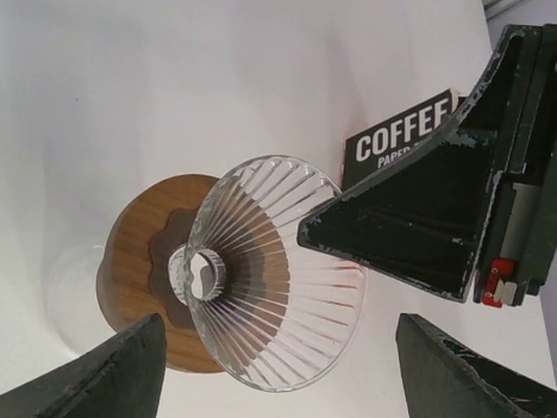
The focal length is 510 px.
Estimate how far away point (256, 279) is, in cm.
25.7
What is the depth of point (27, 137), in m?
0.348
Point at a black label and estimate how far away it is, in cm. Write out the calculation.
Location: (377, 145)
Edge pixels: (342, 166), (454, 99)
Span in pixels = √((454 − 342)² + (166 − 99)²) = 131 px
Physical span ≈ 12.9 cm
Depth = focal length × physical span ÷ span in pixels = 510 × 12.9 ÷ 131 = 50.2 cm
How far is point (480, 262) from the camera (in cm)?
19.4
